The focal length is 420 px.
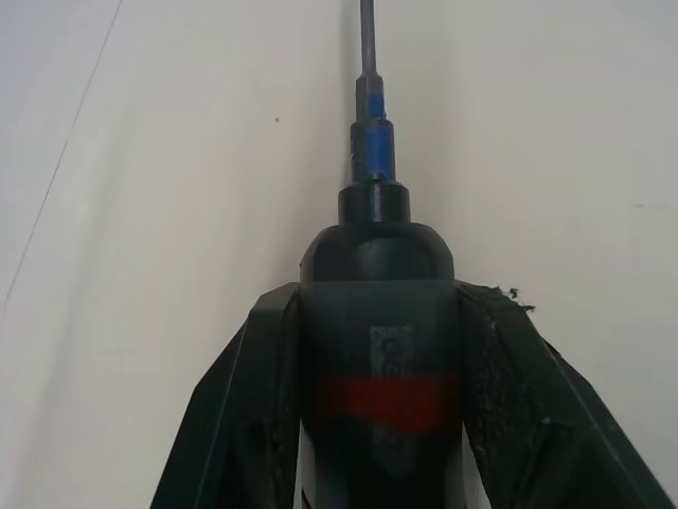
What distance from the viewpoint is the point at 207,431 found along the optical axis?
0.061m

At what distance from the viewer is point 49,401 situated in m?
0.143

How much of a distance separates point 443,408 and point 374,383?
0.015 metres

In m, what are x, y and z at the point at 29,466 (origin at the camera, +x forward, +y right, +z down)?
(0.138, -0.103, 0.071)

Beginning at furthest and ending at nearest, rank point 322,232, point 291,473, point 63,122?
point 63,122
point 322,232
point 291,473

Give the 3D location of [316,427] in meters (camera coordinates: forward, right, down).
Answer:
(0.085, -0.004, 0.035)

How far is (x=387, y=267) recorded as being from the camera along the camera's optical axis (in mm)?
87

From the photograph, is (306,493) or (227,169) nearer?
(306,493)

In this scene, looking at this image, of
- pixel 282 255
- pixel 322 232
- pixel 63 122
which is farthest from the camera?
pixel 63 122

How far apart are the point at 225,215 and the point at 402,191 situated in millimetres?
71

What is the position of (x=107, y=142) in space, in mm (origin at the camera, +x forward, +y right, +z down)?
(167, -93, -45)

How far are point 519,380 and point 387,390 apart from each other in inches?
0.99

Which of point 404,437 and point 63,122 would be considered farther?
point 63,122

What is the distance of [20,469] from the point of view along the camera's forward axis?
0.453ft

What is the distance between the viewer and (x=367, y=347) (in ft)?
0.267

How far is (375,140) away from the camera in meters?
0.100

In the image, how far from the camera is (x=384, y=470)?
78mm

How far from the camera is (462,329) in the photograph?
88 mm

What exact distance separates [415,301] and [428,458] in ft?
0.098

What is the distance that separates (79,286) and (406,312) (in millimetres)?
128

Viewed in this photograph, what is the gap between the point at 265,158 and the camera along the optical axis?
147 millimetres

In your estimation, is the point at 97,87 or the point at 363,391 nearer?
the point at 363,391

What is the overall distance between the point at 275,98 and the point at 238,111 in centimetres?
1.5
